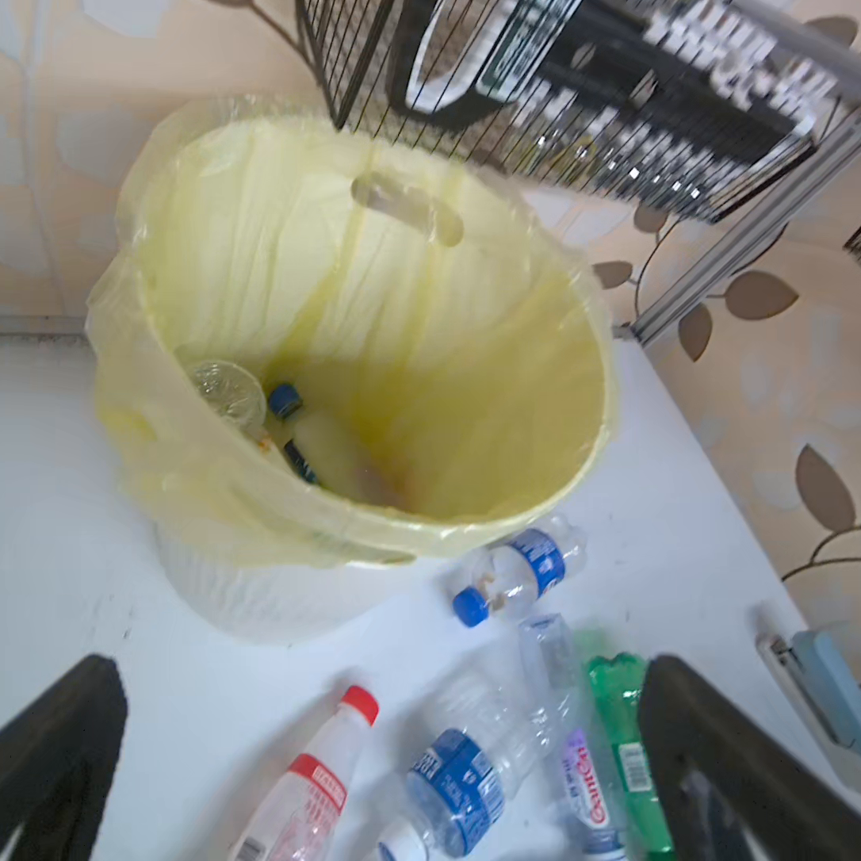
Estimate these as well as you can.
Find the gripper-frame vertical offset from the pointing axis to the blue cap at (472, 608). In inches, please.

11.8 inches down

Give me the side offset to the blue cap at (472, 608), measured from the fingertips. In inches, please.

3.4 inches right

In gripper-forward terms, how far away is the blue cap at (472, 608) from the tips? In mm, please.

Roughly 288 millimeters

